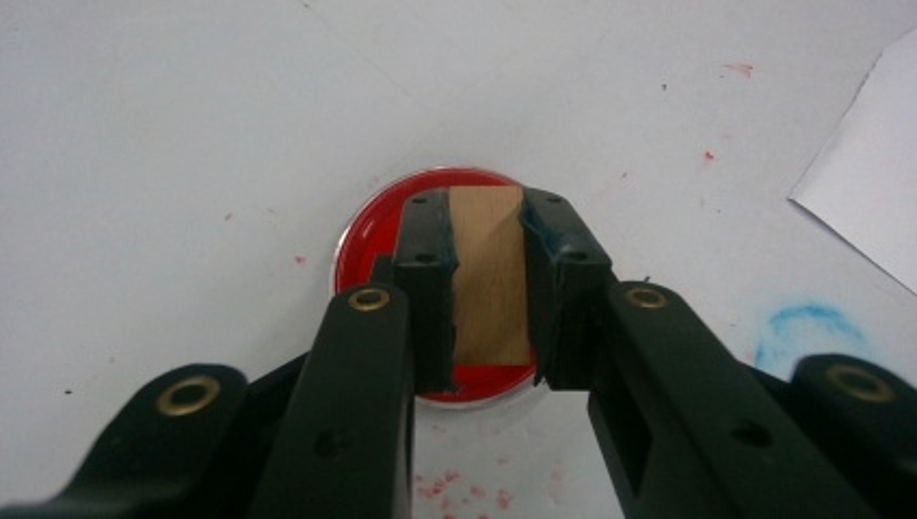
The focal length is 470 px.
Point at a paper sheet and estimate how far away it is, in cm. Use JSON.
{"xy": [855, 189], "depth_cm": 17.2}
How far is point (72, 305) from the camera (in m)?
0.161
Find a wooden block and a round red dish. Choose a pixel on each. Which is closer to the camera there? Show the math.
Wooden block: at (487, 280), depth: about 10.0 cm
Round red dish: at (370, 234), depth: about 15.3 cm
Comparison: 10.0 < 15.3
Closer: wooden block
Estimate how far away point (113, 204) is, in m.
0.172
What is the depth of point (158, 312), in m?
0.160
